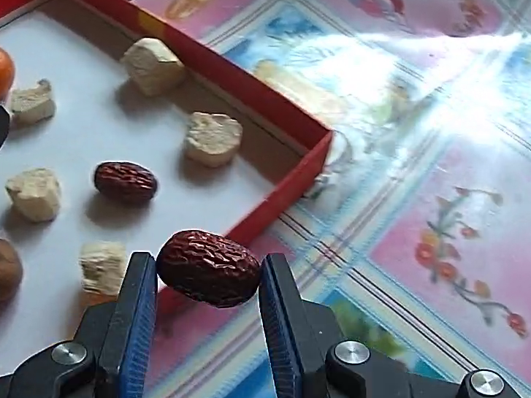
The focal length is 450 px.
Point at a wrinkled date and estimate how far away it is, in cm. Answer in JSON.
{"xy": [208, 277], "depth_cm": 11.6}
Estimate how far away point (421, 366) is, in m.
0.157
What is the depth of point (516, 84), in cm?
26.0
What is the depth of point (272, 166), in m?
0.221
